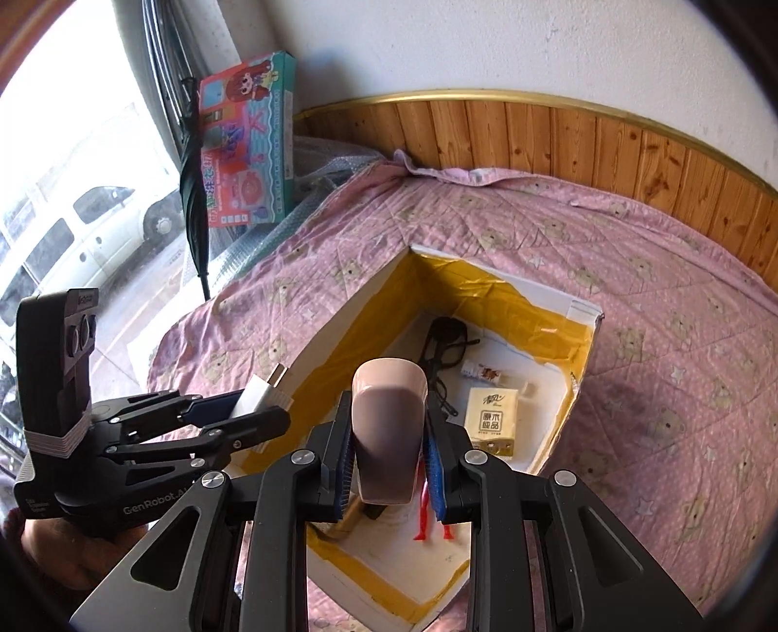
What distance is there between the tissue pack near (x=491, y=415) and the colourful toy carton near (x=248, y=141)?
80.6 centimetres
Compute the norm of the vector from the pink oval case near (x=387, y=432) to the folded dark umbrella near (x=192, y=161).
83.0 centimetres
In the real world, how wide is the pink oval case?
2.4 centimetres
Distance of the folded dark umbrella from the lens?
57.6 centimetres
